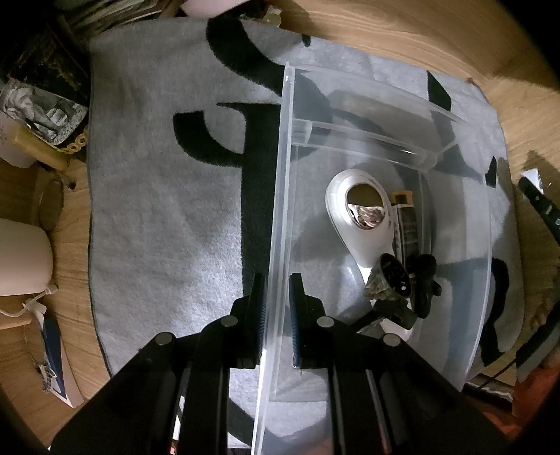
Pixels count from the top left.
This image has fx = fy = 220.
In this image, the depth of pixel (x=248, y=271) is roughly 16 centimeters.
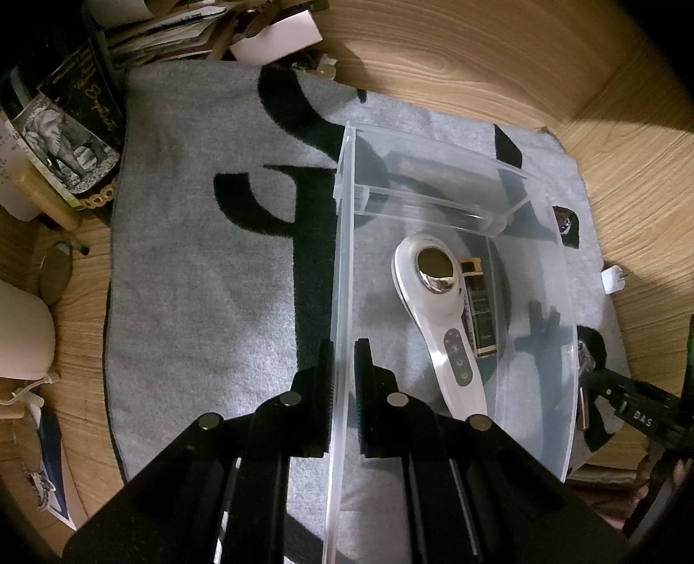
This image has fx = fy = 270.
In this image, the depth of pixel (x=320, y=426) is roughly 7 centimeters.
